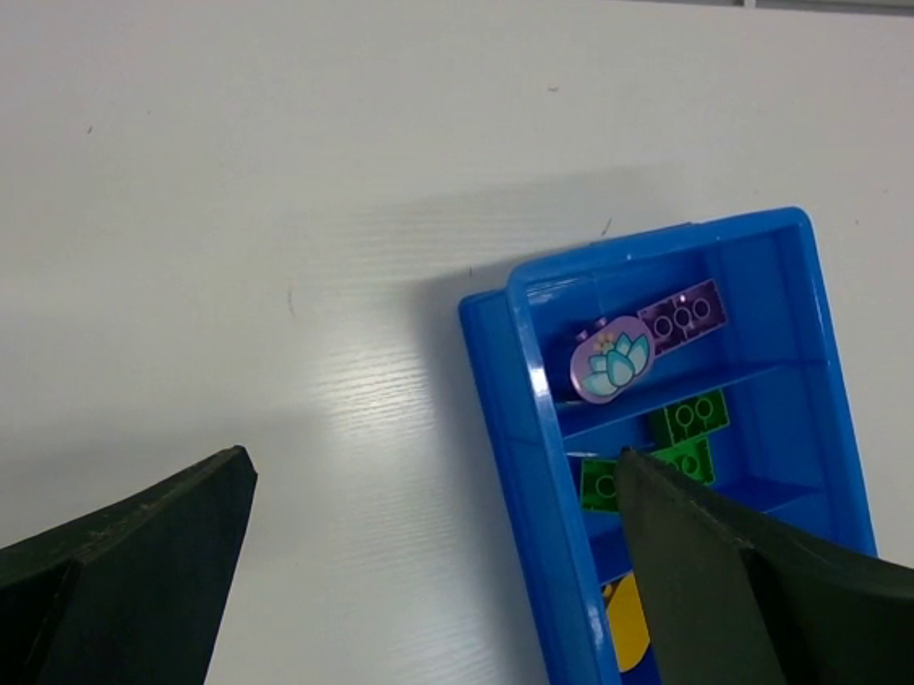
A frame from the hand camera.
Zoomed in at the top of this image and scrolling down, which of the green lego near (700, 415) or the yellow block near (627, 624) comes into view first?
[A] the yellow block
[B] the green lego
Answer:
[B] the green lego
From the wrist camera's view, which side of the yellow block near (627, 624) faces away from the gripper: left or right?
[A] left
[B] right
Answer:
[B] right
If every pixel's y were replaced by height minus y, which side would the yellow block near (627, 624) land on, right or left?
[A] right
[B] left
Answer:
[A] right
